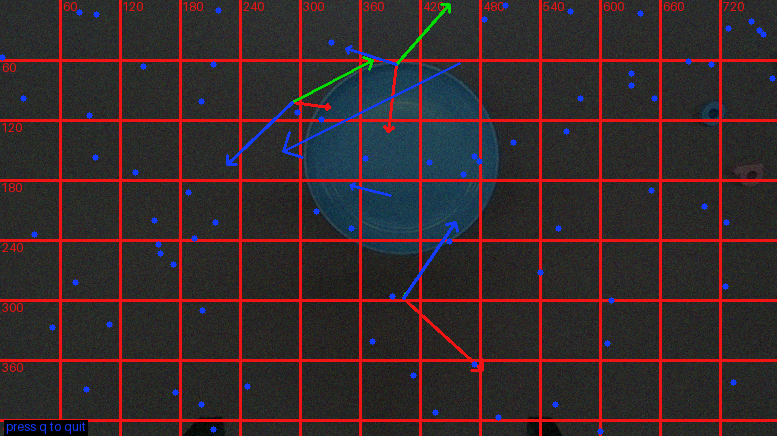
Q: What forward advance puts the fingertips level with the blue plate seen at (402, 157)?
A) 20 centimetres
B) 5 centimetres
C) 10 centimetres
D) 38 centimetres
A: D) 38 centimetres
